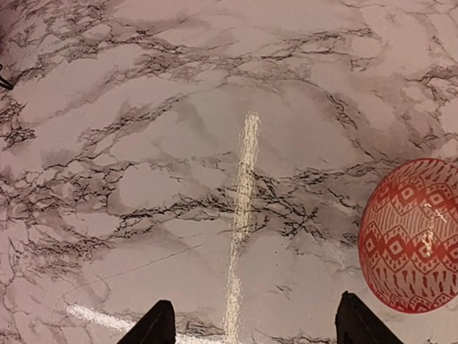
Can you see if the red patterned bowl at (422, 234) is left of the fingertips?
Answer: No.
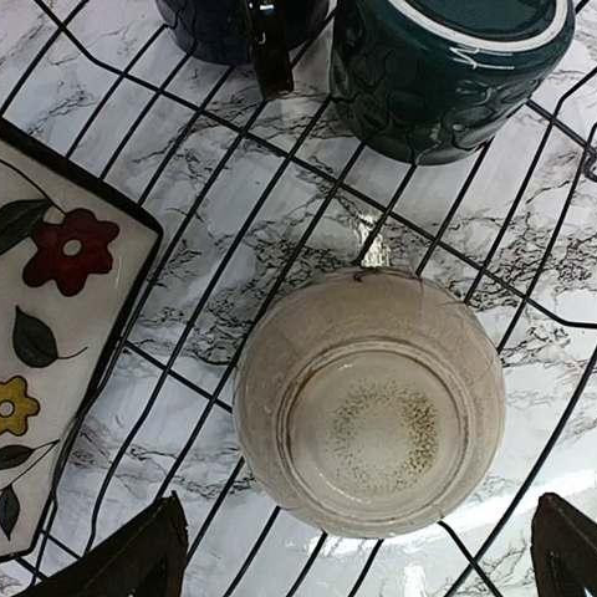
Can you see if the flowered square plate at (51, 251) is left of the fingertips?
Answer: Yes.
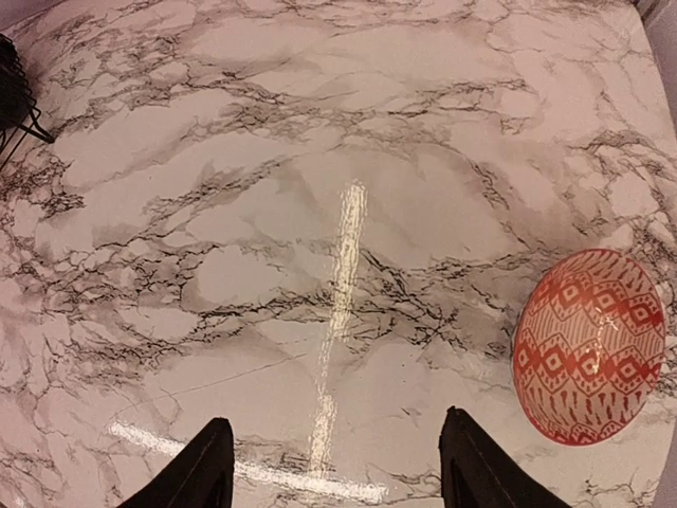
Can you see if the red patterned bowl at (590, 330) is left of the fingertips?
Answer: No.
